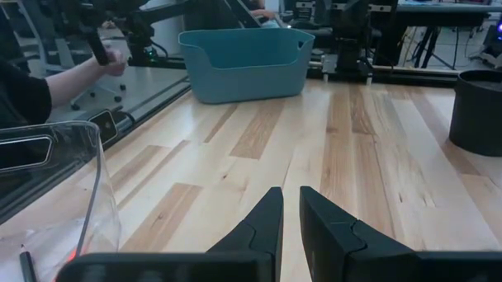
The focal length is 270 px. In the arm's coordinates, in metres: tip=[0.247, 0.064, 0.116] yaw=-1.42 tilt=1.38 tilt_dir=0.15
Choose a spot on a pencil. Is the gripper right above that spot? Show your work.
Pencil: at (26, 263)
Spot straight below the gripper: below the image
Error right in the image ≈ -0.212 m
Error up in the image ≈ 0.061 m
Image right, in the arm's axes = (cos(yaw), sin(yaw)) = (cos(-1.42), sin(-1.42)) = (0.150, -0.989)
Image up, in the arm's axes = (-sin(yaw), cos(yaw)) = (0.989, 0.150)
Move = error right × image right + error up × image up = -0.212 × (0.150, -0.989) + 0.061 × (0.989, 0.150) = (0.029, 0.219) m
Goal = tip + move = (0.247, 0.064) + (0.029, 0.219) = (0.276, 0.283) m
Distance to move = √(0.029² + 0.219²) = 0.221 m
Lined up (within 0.02 m)? 0.221 ≥ 0.02, so no
